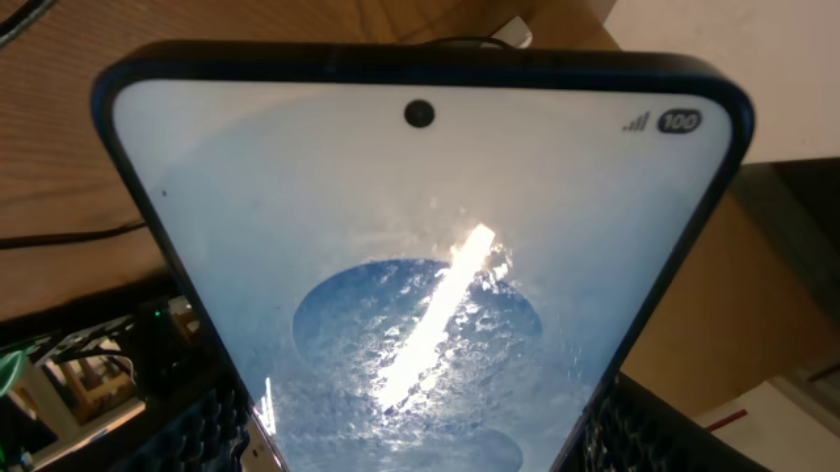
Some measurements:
- gripper cam: up or down to line up with the phone at (427, 207)?
- up
- Give the depth of the phone at (427, 207) relative to the camera.
- 2.5 inches
